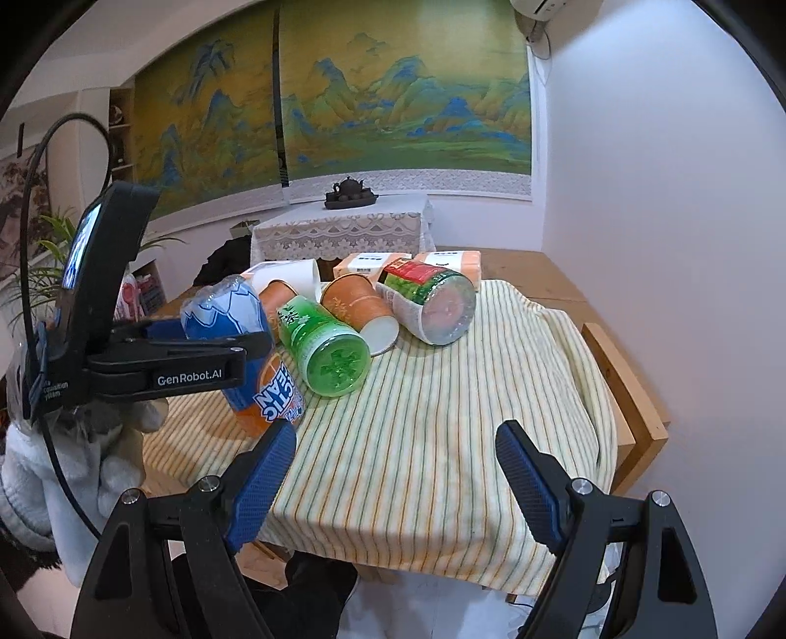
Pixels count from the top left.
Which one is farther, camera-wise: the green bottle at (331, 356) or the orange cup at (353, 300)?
The orange cup is further away.
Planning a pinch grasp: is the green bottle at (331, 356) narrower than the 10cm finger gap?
Yes.
